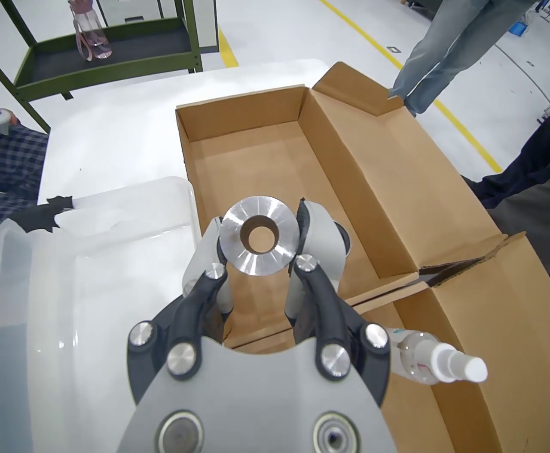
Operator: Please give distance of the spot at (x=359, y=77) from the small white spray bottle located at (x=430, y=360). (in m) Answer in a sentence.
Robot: I get 0.402 m.
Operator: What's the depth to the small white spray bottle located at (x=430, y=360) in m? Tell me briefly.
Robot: Close to 0.134 m.
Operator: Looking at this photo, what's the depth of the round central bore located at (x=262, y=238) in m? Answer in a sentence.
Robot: It's about 0.279 m away.
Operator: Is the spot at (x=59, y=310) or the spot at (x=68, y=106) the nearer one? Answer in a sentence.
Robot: The spot at (x=59, y=310) is closer.
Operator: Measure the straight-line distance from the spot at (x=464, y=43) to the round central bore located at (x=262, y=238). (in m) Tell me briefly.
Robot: roughly 1.468 m
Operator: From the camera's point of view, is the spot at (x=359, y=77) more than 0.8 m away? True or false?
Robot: False.
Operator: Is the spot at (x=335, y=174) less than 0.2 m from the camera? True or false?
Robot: False.
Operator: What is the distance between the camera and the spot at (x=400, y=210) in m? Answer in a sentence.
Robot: That's 0.249 m.
